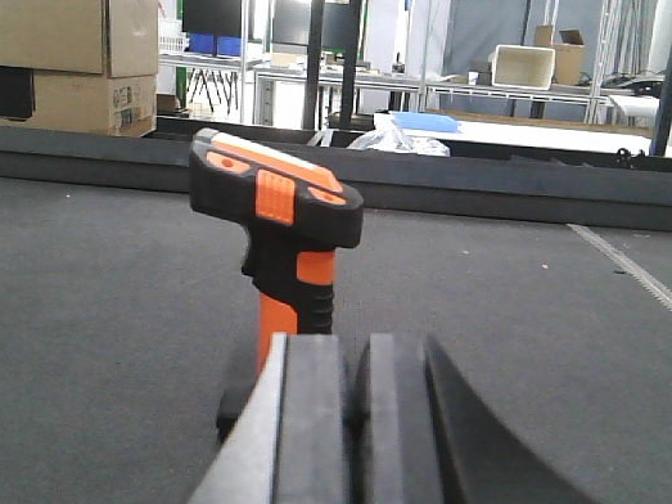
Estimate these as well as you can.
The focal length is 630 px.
Could you estimate how far point (117,391) is from the camera? (Unit: centimetres) Leave out the unit.

44.9

Say how much deeper point (668,334) sits than point (203,354). (Unit: centimetres) Leave out the unit.

9.0

Distance of point (220,206) from the lens? (Unit: centimetres) Leave out the unit.

34.1

Tell me the distance from the camera to point (59,125). (Unit: centimetres) Leave out the unit.

97.5

What's the depth to point (380,404)? (Unit: centimetres) Leave out the unit.

9.7

Give the depth of point (494,472) relative to the camera. (Unit: centimetres) Leave out the unit.

8.0

Say how far point (380,404) is from point (203,354). (Unit: centimetres) Leave out the unit.

42.6

